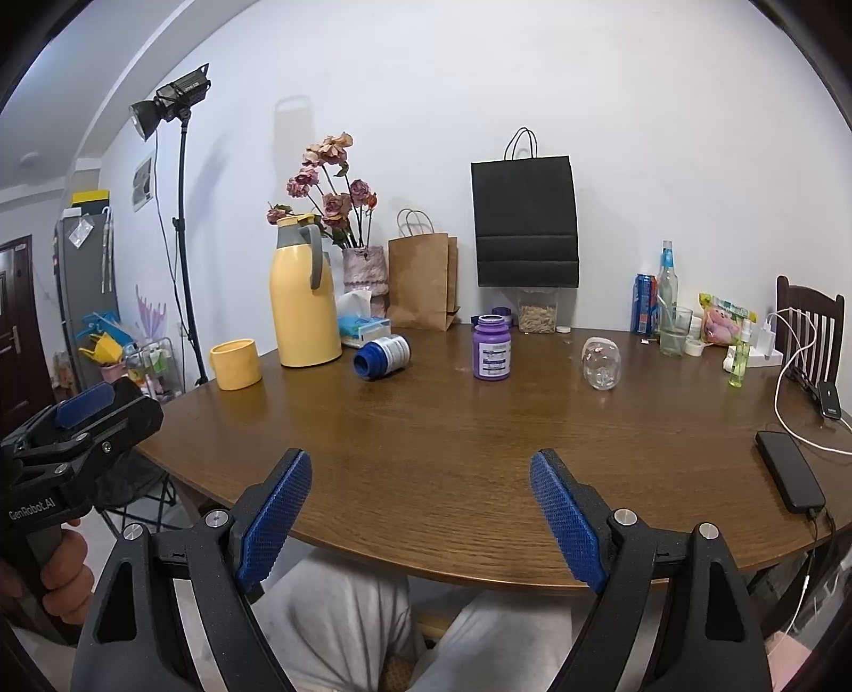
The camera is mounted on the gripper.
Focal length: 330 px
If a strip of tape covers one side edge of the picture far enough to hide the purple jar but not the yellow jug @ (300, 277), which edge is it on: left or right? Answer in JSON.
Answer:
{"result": "right"}
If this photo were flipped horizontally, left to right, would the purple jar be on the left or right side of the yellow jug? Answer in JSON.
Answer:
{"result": "left"}
